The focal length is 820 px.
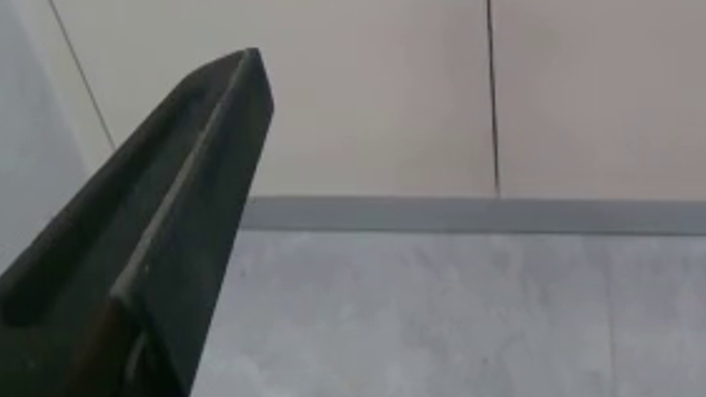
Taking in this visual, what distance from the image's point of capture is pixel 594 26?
69.3cm

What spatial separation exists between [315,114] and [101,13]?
0.695 ft

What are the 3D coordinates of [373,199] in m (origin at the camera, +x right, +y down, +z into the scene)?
(0.026, 0.000, 0.967)

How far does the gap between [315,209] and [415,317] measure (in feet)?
0.601

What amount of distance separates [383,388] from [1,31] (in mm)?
485

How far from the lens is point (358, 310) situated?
36.73 inches

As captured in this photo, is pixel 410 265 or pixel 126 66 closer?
pixel 126 66

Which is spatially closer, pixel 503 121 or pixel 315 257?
pixel 503 121

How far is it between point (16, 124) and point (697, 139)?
2.105 ft

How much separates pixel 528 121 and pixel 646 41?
0.474 feet

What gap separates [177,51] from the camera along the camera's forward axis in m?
0.797

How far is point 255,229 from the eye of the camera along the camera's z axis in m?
1.042

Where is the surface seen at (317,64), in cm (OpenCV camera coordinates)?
(-3.1, -12.7, 77.9)

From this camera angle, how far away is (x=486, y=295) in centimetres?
92.0

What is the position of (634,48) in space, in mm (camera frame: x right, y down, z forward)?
(252, -134, 702)

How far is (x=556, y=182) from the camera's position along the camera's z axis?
840mm

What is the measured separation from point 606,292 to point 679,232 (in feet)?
0.413

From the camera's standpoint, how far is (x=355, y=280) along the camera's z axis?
96.6 cm

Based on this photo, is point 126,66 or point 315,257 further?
point 315,257

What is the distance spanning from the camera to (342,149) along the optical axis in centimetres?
85.6

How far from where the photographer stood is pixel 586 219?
942mm
